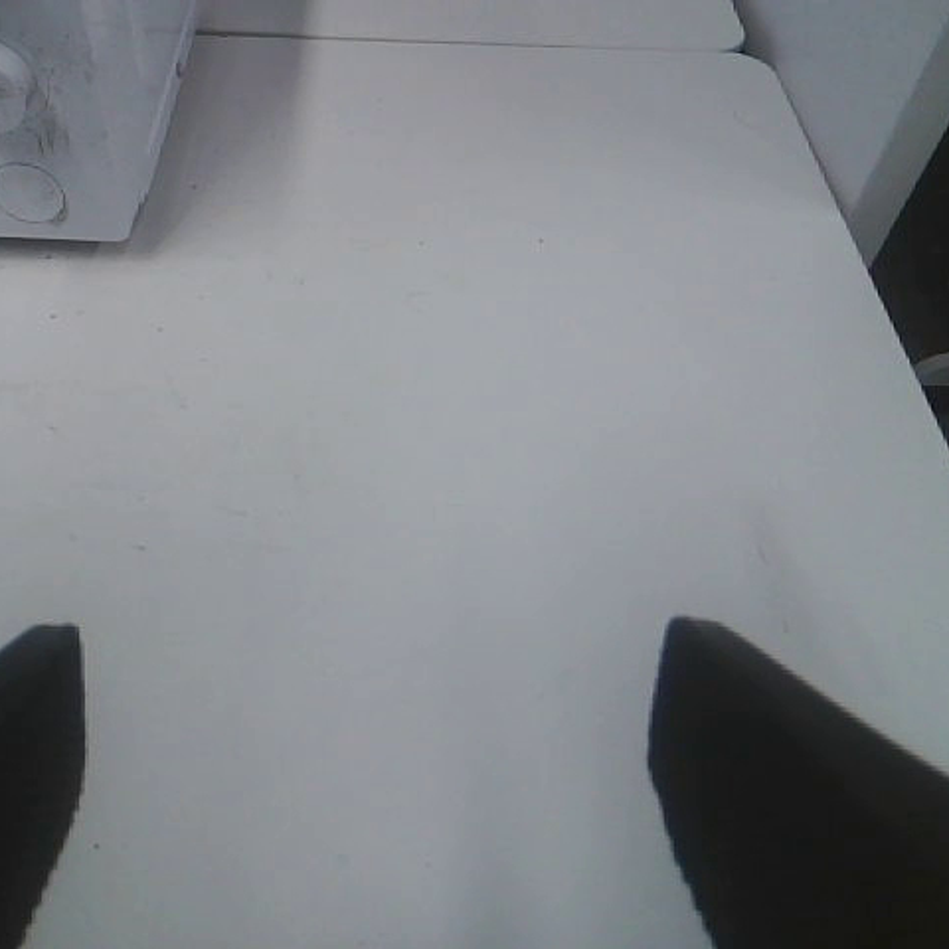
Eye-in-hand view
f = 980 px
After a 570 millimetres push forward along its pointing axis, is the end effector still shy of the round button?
No
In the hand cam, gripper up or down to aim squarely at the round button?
Up
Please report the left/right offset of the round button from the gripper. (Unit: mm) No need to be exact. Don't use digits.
One hundred fifty-nine millimetres left
